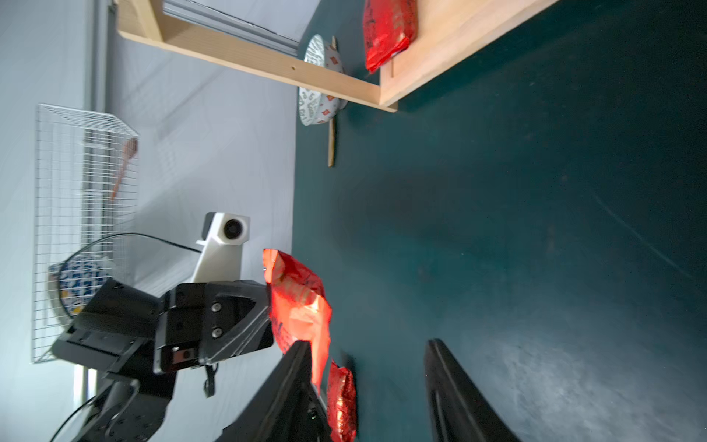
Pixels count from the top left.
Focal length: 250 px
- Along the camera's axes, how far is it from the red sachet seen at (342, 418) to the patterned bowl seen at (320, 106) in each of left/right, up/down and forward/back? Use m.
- Left: 0.032 m, up: 0.390 m and forward: 0.020 m.
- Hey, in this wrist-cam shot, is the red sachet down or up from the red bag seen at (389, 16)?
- Down.
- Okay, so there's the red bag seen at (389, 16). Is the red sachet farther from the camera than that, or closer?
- Farther.
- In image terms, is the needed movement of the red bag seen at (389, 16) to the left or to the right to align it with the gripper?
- Left.
